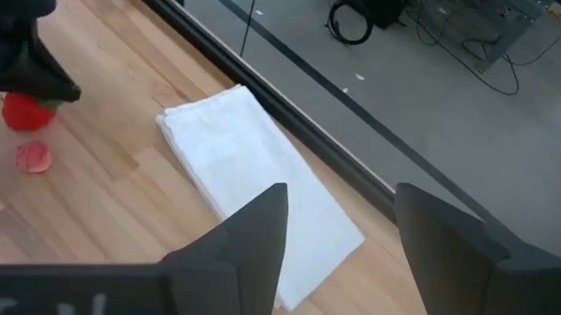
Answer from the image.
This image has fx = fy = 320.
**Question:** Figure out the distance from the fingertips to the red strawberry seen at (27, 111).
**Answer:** 32 centimeters

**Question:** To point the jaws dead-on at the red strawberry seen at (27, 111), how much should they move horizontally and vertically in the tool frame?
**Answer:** left 27 centimeters and down 2 centimeters

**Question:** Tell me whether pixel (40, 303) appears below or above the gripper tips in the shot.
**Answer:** below

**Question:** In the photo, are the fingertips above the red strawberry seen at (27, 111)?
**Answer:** no

